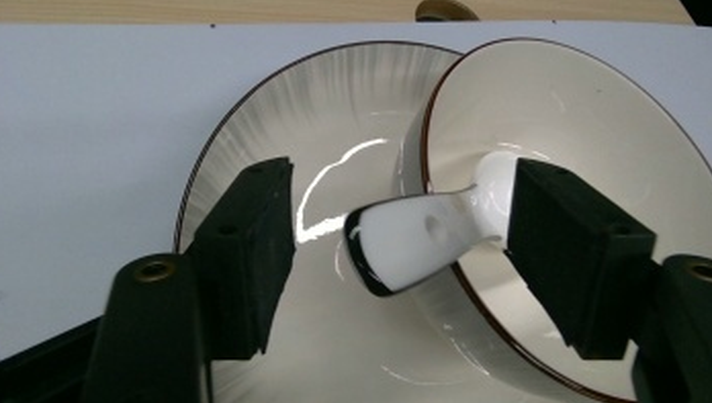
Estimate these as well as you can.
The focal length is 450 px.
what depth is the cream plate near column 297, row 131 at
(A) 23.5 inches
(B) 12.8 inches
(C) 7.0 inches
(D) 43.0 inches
C
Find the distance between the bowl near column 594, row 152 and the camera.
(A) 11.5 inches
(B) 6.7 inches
B
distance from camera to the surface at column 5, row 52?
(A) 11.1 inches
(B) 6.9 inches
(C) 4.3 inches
B
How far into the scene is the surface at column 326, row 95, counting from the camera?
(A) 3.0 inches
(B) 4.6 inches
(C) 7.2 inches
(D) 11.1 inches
C
